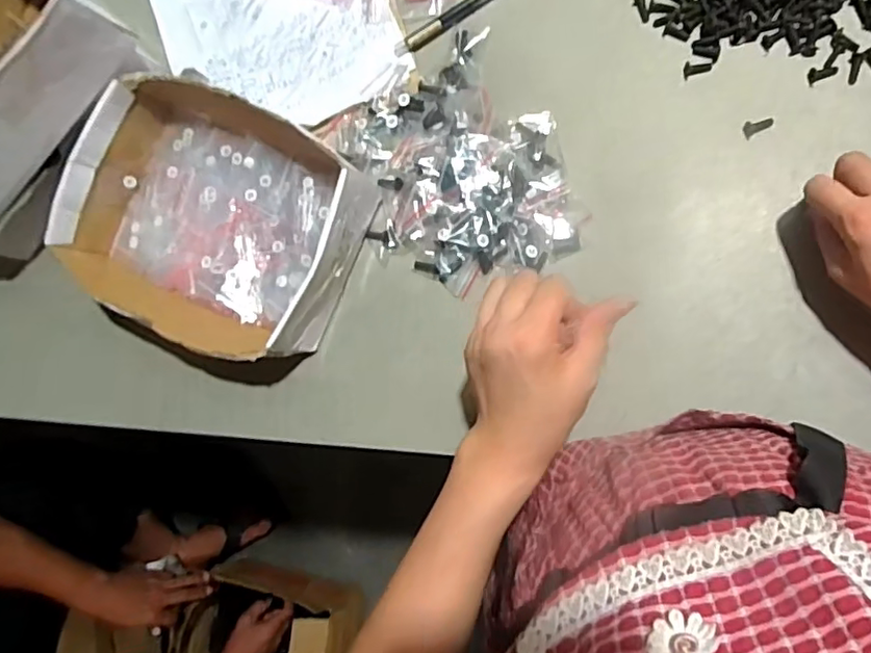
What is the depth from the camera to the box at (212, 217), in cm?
51.2
